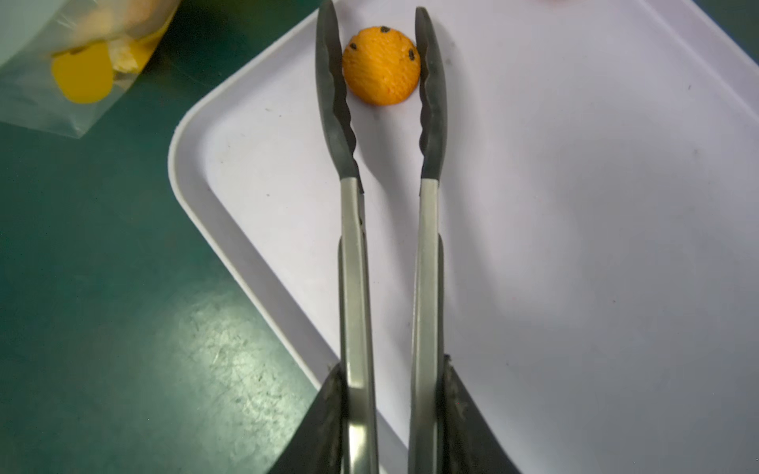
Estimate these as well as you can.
To grasp the tray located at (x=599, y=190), the jaws have to slide right.
Measured sideways from the fingers, the position of the round orange cookie is 6 millimetres to the left.
The tray lies ahead of the gripper tips, along the gripper axis, by 77 millimetres.
The gripper's remaining advance to be level with the round orange cookie is 98 millimetres.
